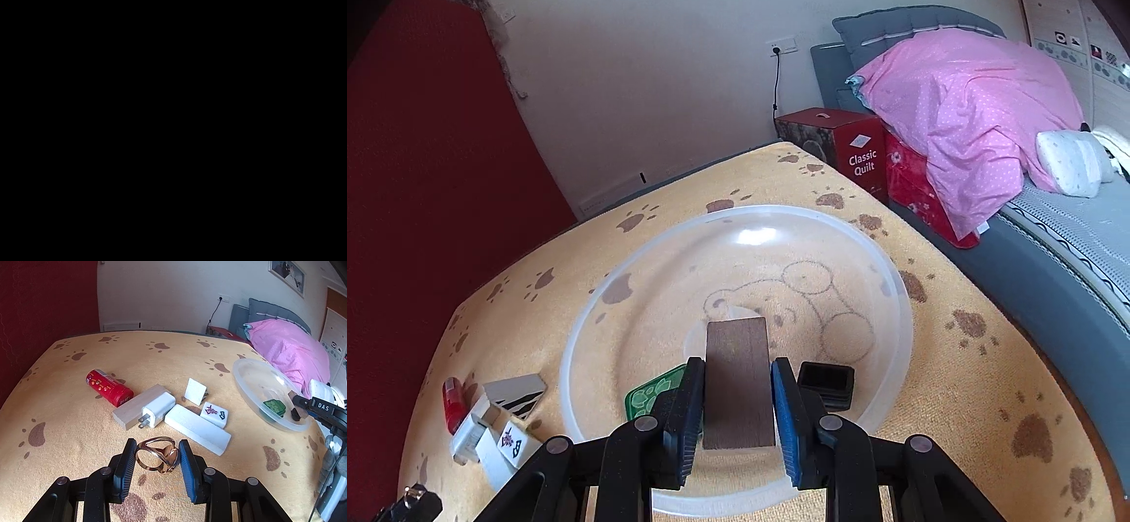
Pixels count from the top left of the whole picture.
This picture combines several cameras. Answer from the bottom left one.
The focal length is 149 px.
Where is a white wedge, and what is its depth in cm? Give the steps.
Location: (194, 392)
Endpoints: (186, 387), (205, 397)
Span in pixels = √((205 − 186)² + (397 − 387)²) = 21 px
Real span ≈ 3.2 cm
Distance from the camera = focal length × real span ÷ span in pixels = 149 × 3.2 ÷ 21 = 22.7 cm
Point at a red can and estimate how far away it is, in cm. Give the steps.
Location: (109, 387)
Endpoints: (103, 397), (114, 379)
Span in pixels = √((114 − 103)² + (397 − 379)²) = 21 px
Real span ≈ 3.1 cm
Distance from the camera = focal length × real span ÷ span in pixels = 149 × 3.1 ÷ 21 = 22.0 cm
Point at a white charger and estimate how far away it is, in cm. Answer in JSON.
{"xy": [156, 410], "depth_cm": 17.9}
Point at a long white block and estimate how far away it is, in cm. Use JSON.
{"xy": [197, 428], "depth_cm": 18.1}
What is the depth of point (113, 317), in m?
1.345
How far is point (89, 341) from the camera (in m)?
0.390
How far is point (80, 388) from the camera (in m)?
0.240
